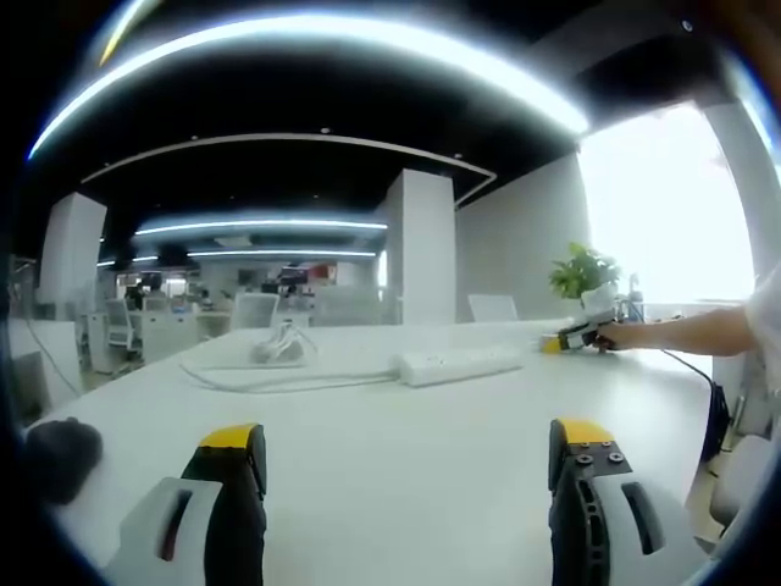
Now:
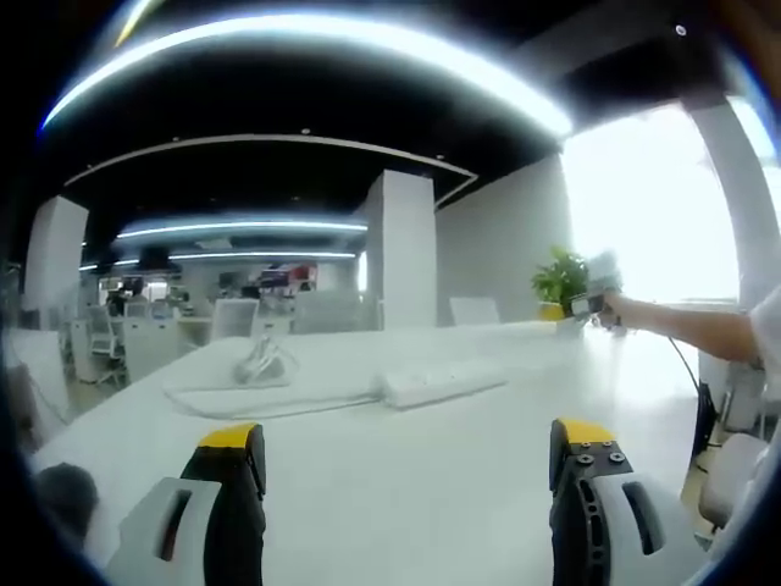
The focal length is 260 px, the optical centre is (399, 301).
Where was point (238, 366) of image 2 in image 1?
[257, 347]
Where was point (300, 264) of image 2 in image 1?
[320, 262]
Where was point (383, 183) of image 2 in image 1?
[403, 182]
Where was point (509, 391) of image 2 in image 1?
[524, 374]
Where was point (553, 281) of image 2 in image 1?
[570, 277]
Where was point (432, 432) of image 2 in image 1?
[447, 407]
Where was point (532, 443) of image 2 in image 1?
[546, 419]
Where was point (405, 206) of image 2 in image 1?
[425, 205]
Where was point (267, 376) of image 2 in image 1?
[286, 358]
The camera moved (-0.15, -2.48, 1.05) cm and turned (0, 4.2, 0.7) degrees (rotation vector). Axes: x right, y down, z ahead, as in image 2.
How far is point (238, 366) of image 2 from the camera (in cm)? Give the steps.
In image 1: (257, 347)
Lens distortion: too large to triangulate
Depth by eye ≈ 36.4 cm
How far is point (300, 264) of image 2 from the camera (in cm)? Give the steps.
In image 1: (320, 262)
Lens distortion: small
Without the rotation = (320, 262) rotated by (0, -4.2, -0.7) degrees = (298, 262)
Parallax in x = 298 - 300 = -2 px, too small to triangulate
Depth by eye ≈ 446.9 cm
